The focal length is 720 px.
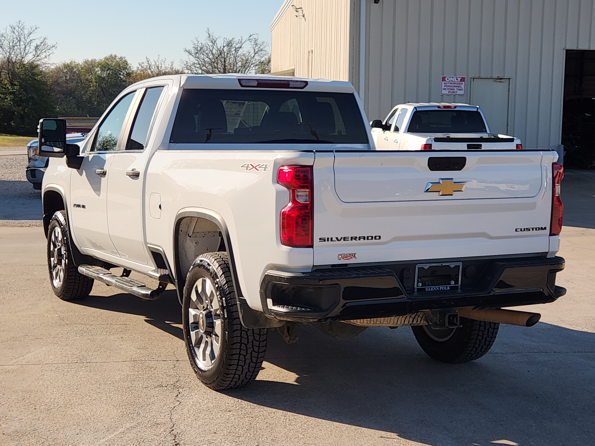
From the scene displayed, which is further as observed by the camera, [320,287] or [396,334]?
[396,334]

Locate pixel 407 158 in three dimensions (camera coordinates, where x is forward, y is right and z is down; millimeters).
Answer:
(4145, 633, -369)

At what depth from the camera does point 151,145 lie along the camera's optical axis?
5547 millimetres

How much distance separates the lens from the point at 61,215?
7145 mm

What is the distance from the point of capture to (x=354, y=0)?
18797 millimetres

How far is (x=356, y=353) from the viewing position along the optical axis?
5.62 m

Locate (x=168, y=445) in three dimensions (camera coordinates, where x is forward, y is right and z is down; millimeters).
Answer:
(3844, -687, 1188)

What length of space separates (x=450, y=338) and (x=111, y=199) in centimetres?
296

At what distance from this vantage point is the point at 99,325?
20.7 feet

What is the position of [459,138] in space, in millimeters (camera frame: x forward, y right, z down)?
(13086, 2933, -1525)

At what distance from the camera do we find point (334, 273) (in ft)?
13.0

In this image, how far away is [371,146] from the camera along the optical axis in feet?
20.1

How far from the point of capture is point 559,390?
4824 mm

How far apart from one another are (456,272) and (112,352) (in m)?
2.71

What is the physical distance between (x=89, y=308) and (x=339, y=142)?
2.93 metres

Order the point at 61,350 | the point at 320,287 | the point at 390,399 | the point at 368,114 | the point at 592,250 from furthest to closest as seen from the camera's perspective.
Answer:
the point at 368,114
the point at 592,250
the point at 61,350
the point at 390,399
the point at 320,287

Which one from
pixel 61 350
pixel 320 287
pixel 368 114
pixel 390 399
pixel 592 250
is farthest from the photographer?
pixel 368 114

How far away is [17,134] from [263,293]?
167 ft

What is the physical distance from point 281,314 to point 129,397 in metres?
1.27

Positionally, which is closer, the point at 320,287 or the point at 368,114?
the point at 320,287

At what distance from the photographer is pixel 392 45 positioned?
61.8 ft

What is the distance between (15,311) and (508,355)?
4390 millimetres
